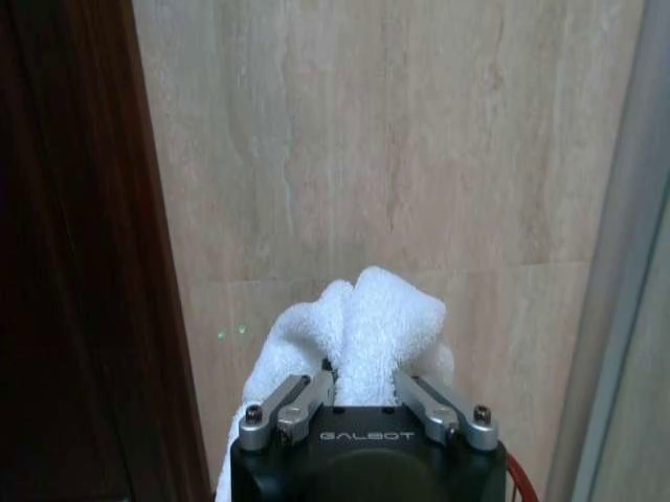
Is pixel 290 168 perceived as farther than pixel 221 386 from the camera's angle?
No

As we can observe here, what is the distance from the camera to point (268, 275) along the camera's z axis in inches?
15.36

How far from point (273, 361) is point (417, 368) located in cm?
8.6

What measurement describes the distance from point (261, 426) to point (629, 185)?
40.7cm

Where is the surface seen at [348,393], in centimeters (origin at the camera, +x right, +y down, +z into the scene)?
(0.5, 5.2, 17.3)

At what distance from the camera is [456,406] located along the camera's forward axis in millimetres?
141

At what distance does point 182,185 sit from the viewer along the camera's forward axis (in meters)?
0.361

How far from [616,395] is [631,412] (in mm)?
18

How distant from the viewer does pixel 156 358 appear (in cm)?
38.9

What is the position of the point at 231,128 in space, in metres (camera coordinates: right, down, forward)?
(-0.108, -0.099, 0.347)

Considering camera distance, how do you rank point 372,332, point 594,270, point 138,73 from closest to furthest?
point 372,332 → point 138,73 → point 594,270

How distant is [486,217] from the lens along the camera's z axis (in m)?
0.380

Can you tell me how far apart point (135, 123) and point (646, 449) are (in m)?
0.584

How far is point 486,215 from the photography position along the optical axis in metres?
0.380

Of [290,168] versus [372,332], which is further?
[290,168]

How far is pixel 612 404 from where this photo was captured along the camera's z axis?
388 millimetres

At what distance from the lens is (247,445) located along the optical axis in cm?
12.3

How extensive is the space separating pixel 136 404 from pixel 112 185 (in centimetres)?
20.5

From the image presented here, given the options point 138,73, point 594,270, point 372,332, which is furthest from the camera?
point 594,270

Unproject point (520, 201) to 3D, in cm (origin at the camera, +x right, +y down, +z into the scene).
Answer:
(20.3, -4.7, 37.7)

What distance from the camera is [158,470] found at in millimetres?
441

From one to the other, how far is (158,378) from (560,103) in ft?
1.627

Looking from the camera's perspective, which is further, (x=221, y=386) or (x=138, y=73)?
(x=221, y=386)
